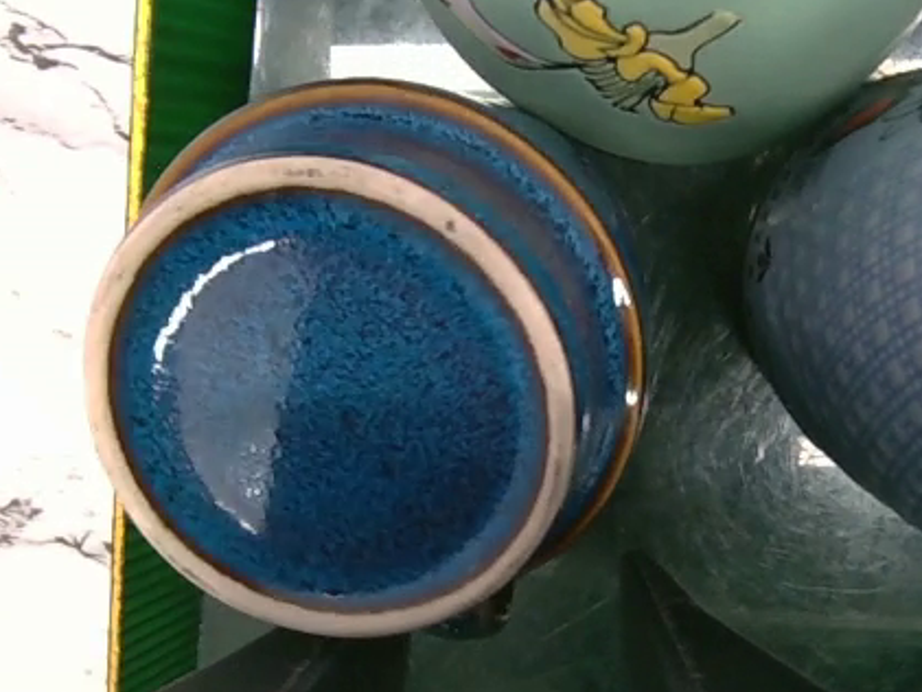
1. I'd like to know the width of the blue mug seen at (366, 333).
Roughly 6.1cm.
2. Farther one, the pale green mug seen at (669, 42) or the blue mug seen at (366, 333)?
The pale green mug.
